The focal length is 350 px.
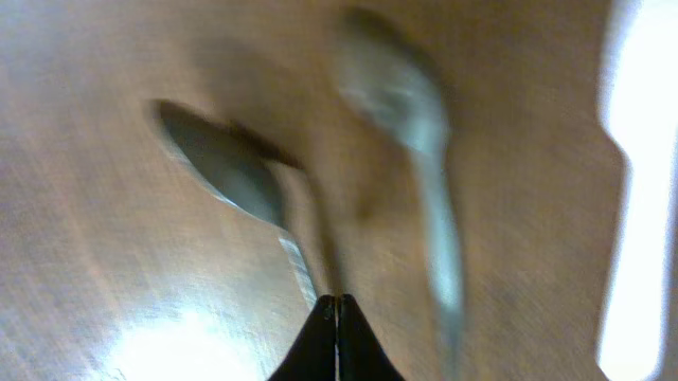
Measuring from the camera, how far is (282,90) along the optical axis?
0.10m

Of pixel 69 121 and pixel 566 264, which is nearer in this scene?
pixel 69 121

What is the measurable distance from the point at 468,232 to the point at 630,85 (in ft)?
0.22

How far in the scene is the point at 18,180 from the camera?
0.10 metres

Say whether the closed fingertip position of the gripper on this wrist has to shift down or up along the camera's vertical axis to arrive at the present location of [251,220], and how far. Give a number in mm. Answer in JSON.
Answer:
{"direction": "up", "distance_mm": 24}

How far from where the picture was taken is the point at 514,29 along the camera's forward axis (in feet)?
0.33

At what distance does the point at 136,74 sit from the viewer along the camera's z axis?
0.307 feet

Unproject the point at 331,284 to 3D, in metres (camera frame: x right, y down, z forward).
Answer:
(-0.003, 0.032, 0.119)

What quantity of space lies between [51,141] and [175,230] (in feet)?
0.14

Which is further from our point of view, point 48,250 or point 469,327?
point 469,327

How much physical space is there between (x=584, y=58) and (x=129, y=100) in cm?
13.4

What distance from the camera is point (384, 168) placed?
0.11 meters

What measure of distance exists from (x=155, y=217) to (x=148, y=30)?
0.05 meters

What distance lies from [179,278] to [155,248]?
0.01m

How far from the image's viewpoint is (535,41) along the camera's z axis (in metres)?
0.10

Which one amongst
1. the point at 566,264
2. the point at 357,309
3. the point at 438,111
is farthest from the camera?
the point at 566,264

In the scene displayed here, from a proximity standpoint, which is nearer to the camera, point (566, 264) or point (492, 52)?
point (492, 52)

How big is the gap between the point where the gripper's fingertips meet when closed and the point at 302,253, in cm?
2.6

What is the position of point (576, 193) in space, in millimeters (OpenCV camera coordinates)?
(81, 1, 117)

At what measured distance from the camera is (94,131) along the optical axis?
0.10 m

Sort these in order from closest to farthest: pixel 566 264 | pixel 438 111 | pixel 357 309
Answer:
pixel 357 309, pixel 438 111, pixel 566 264

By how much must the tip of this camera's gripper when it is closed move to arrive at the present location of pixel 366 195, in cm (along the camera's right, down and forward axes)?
(0.9, -3.3, 1.5)

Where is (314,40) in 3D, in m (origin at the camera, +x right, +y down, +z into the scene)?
(-0.007, -0.042, 0.095)

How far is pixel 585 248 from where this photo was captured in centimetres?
12.4

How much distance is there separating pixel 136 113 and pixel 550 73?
123mm

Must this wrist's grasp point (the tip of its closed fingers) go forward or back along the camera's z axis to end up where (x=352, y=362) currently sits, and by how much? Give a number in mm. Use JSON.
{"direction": "back", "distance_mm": 35}

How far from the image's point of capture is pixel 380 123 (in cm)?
10.4
